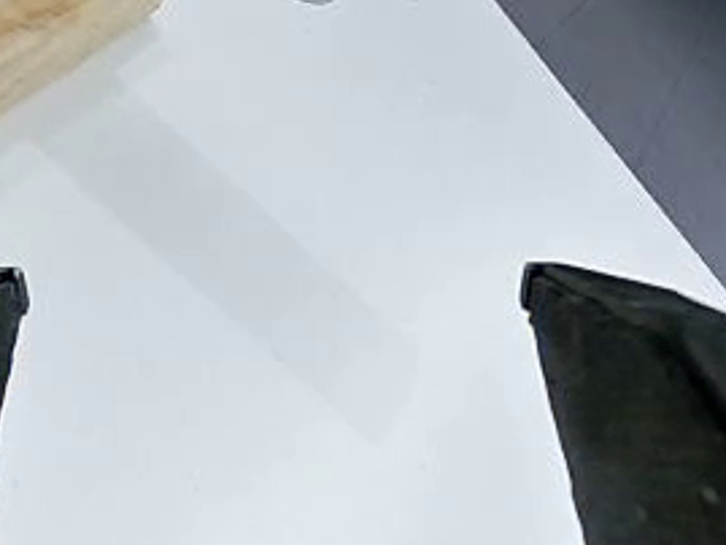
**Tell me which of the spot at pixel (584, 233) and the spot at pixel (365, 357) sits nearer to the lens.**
the spot at pixel (365, 357)

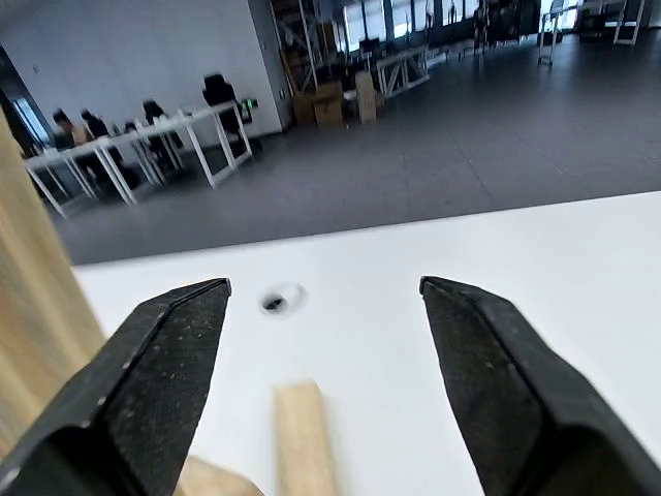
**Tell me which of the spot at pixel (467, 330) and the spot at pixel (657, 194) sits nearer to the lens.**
the spot at pixel (467, 330)

